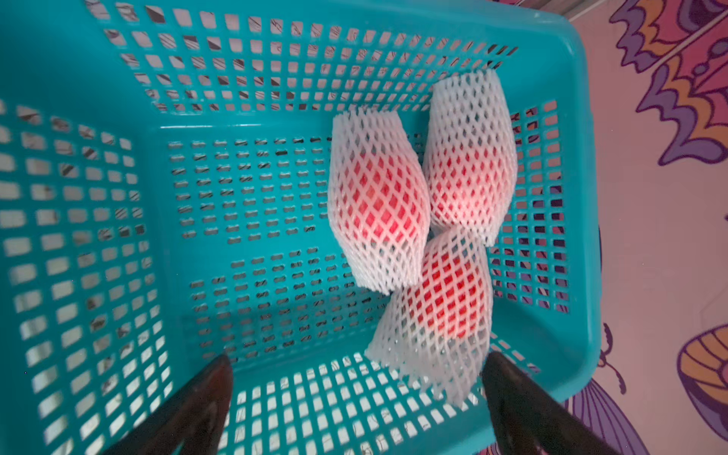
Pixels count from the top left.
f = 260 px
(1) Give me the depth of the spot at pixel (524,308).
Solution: The distance from the camera to the spot at pixel (524,308) is 242 mm.
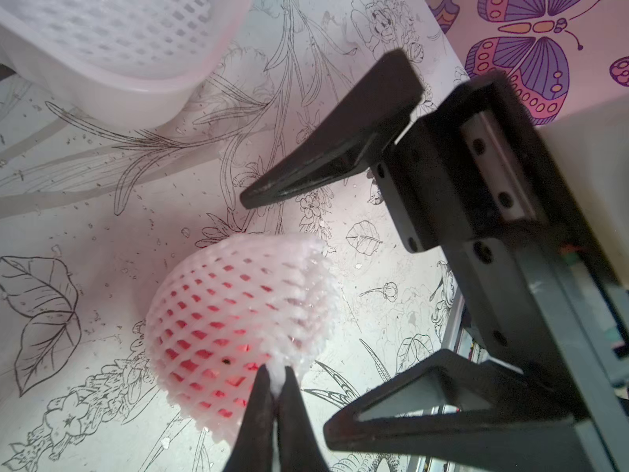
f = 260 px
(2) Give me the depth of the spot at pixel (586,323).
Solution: The distance from the camera to the spot at pixel (586,323) is 93 mm.
